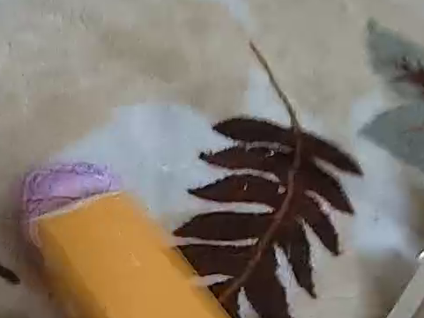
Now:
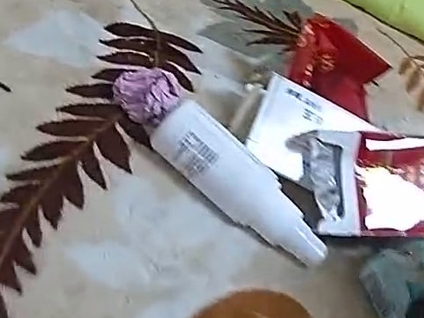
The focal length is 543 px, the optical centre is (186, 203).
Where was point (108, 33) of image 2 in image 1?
[218, 136]
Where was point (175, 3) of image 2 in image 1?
[333, 72]
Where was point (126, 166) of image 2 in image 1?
out of view
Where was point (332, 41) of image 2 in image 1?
out of view
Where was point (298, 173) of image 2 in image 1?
out of view
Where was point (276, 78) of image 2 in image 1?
out of view
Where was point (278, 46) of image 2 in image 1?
out of view
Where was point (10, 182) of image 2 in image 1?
out of view
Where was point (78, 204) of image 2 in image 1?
out of view
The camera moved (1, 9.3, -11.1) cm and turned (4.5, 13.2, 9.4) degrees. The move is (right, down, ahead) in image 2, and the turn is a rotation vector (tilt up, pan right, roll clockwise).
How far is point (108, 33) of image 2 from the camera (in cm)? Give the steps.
Same point in image 1: (218, 136)
Lens distortion: too large to triangulate
Depth by eye ≈ 30.3 cm
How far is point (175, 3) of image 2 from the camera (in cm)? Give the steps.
Same point in image 1: (333, 72)
Lens distortion: too large to triangulate
Depth by eye ≈ 35.9 cm
